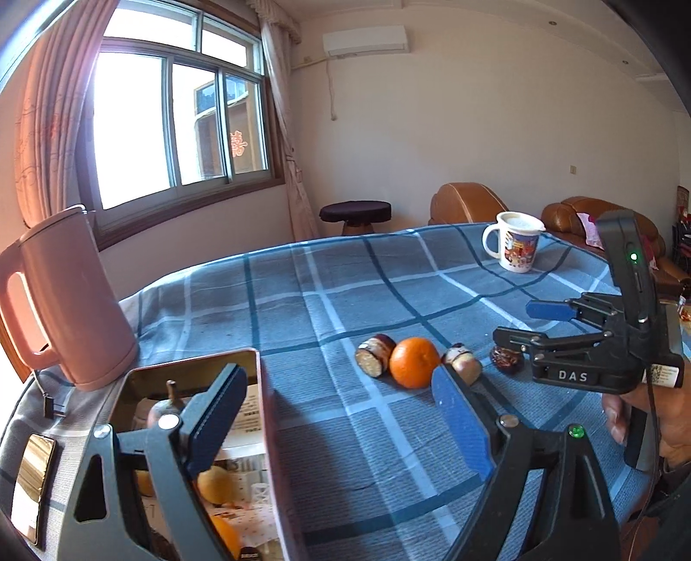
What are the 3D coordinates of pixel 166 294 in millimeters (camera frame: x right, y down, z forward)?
(-281, -1, 368)

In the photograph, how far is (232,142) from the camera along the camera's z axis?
63.49 inches

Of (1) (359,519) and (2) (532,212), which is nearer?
(1) (359,519)

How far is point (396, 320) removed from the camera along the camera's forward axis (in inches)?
13.03

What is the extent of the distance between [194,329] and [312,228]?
2.257 meters

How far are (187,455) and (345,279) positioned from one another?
359 mm

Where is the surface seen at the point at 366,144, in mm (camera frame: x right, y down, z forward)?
(271, -1429, 2199)

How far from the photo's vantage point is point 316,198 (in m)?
2.543

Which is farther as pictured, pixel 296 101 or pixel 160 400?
pixel 296 101

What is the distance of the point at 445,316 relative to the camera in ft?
1.067

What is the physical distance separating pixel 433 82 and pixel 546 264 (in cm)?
236.2

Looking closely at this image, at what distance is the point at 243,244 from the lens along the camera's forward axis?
1755mm

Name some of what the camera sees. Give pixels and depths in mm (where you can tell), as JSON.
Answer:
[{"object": "checked blue tablecloth", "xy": [346, 276], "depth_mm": 413}, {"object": "open tin box", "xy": [259, 367], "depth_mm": 203}, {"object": "pink kettle", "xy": [74, 298]}, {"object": "orange", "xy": [413, 361], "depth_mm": 213}]

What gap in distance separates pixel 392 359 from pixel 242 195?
181.1cm

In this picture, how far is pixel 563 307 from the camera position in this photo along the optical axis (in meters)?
0.181

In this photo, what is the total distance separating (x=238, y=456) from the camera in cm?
17.1

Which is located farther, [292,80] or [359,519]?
[292,80]

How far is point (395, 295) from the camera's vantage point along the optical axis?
38.2 cm
